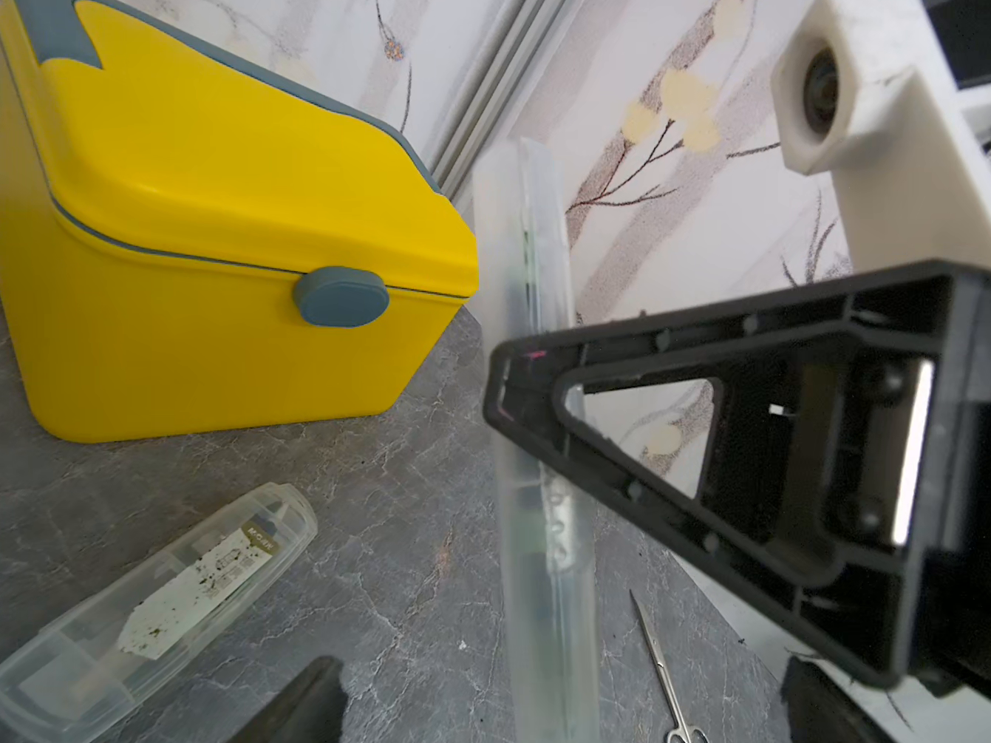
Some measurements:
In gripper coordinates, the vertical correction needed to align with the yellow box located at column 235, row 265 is 3.9 cm up.
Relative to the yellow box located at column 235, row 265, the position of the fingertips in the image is lower.
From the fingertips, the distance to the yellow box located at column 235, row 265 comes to 21.4 cm.
